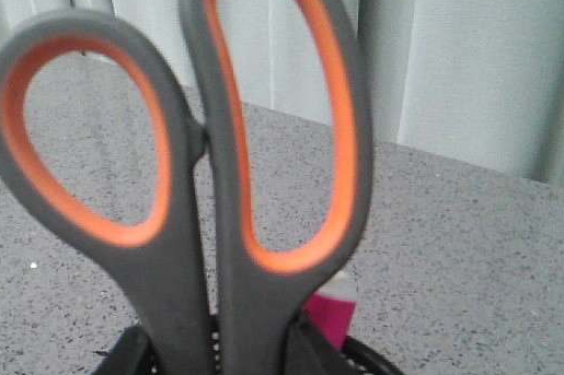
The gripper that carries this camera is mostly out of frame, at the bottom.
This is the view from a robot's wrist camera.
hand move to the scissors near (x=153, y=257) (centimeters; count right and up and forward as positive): -1.3, +3.0, -1.0
